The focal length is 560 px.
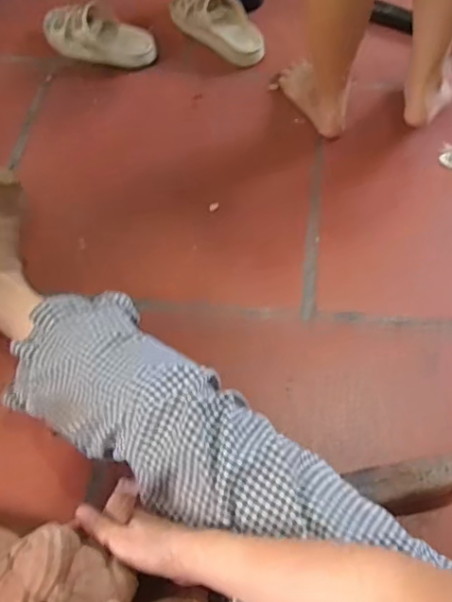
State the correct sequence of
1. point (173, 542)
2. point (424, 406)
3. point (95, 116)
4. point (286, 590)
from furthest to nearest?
point (95, 116), point (424, 406), point (173, 542), point (286, 590)

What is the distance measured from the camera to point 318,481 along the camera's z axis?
491 millimetres

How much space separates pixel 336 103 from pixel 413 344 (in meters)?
0.430

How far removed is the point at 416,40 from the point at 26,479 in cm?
81.7

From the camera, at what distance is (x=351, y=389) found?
74.5cm

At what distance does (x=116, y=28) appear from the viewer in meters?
1.117

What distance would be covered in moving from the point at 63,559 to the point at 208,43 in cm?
95.2

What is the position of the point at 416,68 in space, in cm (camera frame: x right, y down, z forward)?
(29.3, -35.4, 84.1)

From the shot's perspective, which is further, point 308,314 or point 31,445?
point 308,314

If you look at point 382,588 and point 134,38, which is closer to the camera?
point 382,588

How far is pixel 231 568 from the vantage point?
440mm

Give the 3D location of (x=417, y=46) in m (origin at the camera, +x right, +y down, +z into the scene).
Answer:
(0.289, -0.380, 0.827)

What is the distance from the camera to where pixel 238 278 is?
2.837ft

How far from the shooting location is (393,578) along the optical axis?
0.337 metres

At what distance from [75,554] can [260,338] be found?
0.389 meters

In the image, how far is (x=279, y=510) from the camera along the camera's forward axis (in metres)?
0.475

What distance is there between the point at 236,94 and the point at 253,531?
32.22 inches

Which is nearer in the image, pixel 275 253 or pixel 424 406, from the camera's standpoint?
pixel 424 406

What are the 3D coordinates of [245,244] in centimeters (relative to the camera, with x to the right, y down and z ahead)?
(3.5, -9.0, 91.1)

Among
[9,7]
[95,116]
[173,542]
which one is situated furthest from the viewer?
[9,7]

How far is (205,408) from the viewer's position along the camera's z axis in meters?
0.515

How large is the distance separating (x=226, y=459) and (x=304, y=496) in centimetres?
7.6

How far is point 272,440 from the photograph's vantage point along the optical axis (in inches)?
19.78
